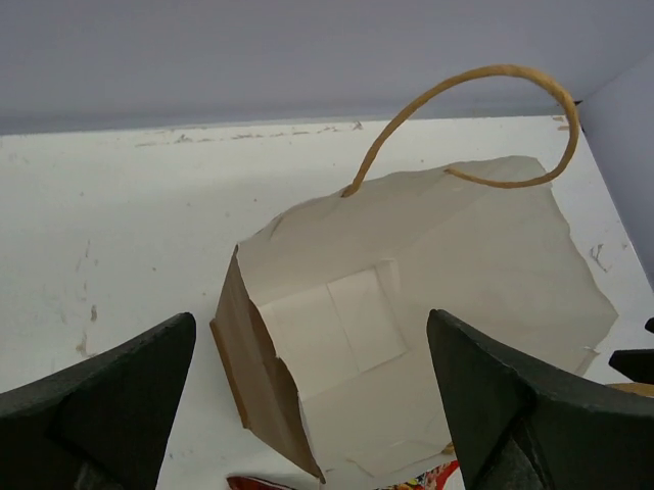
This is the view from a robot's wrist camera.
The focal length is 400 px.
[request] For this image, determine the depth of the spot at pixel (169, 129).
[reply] 46.4 centimeters
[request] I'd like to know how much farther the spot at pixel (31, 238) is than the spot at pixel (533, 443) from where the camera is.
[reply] 31.3 centimeters
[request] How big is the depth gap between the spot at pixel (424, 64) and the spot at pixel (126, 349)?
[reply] 40.5 centimeters
